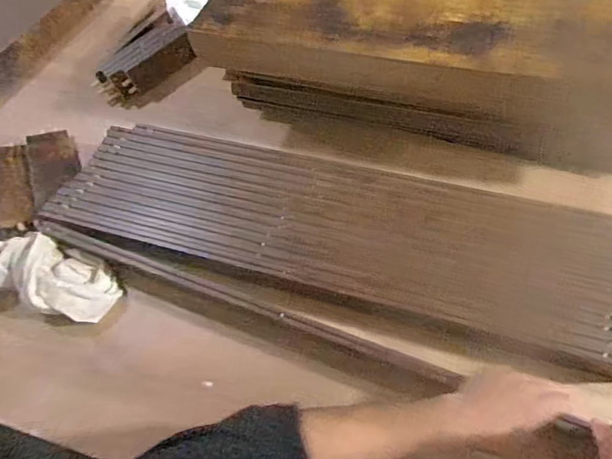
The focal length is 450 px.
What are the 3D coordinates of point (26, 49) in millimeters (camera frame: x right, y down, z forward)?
(-554, -373, 970)

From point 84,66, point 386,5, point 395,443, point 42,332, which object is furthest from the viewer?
point 84,66

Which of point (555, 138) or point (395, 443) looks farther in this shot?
point (555, 138)

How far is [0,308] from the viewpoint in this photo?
72.0cm

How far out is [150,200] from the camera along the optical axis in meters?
0.748

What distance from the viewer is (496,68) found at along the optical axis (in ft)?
1.734

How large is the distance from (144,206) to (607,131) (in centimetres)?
71.2

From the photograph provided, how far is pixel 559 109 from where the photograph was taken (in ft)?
1.983

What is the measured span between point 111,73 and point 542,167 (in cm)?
78.2

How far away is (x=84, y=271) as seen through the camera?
0.712 metres

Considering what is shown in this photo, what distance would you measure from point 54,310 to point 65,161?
11.27 inches

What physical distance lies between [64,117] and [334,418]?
34.74 inches

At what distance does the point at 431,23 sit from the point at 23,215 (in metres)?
0.714

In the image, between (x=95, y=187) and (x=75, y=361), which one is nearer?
(x=75, y=361)

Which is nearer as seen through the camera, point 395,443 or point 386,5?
point 395,443

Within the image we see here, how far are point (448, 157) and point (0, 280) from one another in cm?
71.1

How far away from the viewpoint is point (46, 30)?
996 mm

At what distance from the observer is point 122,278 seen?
2.341 feet

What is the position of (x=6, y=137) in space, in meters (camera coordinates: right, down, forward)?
(-0.575, -0.192, 0.969)

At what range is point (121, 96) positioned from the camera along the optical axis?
91.0cm

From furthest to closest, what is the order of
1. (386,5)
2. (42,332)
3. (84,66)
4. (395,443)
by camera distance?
(84,66) > (42,332) > (386,5) > (395,443)

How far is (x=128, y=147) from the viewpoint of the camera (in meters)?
0.770

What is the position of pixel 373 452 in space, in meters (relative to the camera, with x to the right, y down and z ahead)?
(0.068, 0.205, 0.441)
